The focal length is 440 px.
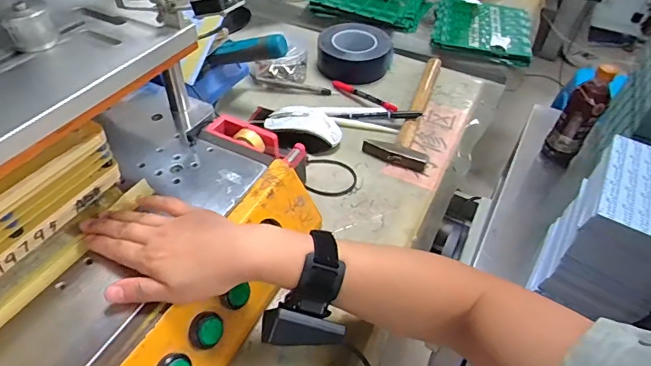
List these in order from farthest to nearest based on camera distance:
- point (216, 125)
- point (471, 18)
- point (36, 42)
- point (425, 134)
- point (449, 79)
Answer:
1. point (471, 18)
2. point (449, 79)
3. point (425, 134)
4. point (216, 125)
5. point (36, 42)

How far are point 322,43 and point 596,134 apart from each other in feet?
1.865

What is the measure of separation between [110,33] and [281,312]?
28.2 cm

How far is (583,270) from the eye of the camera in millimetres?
524

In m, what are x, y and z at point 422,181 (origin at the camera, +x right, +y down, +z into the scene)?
(0.135, -0.002, 0.607)

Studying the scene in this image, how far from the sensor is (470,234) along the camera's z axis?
0.750 meters

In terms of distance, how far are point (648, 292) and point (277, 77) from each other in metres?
0.605

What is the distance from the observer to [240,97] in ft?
2.478

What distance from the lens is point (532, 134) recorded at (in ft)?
2.778

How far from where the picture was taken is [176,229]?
1.260 feet

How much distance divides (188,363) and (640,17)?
2.206 metres

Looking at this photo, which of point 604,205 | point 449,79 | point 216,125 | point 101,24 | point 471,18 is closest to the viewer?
point 101,24

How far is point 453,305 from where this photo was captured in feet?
1.262

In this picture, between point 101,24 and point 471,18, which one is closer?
point 101,24

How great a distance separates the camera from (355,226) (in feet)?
1.811

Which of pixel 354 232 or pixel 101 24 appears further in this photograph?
pixel 354 232

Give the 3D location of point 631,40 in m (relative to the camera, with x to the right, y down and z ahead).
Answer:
(1.428, -0.666, 2.033)

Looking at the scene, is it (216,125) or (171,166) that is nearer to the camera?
(171,166)

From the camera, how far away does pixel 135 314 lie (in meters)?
0.371

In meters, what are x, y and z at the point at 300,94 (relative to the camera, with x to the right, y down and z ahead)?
(-0.043, -0.152, 0.747)

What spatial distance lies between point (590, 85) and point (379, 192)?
429 millimetres

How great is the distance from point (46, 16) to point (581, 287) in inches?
24.81

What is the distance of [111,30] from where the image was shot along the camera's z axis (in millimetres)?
386
